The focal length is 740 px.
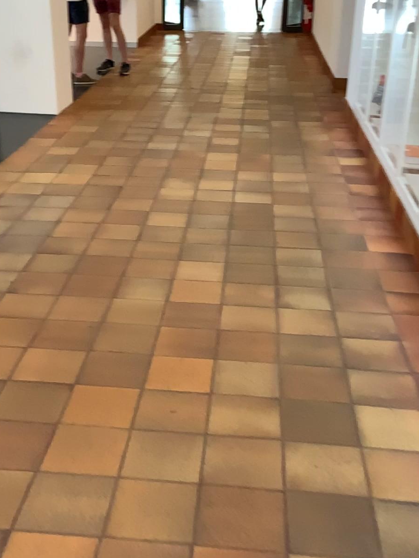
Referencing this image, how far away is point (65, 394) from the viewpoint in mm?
2668

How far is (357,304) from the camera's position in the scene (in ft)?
11.2

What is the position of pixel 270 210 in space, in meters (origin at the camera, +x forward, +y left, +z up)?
(4.53, -0.37, 0.42)

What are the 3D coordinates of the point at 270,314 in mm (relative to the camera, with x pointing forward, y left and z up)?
(3298, -268, -159)

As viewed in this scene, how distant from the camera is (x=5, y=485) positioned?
2.22 m

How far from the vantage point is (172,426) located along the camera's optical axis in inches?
99.5

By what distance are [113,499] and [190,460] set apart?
0.95 ft

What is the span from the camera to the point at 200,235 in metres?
4.14

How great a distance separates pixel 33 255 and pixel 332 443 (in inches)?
78.3

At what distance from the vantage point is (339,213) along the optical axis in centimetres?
451

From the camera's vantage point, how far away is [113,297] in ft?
11.1

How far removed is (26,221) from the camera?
4.27 meters

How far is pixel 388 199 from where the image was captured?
475cm

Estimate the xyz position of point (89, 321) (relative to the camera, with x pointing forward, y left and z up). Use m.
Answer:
(3.18, 0.52, -0.18)
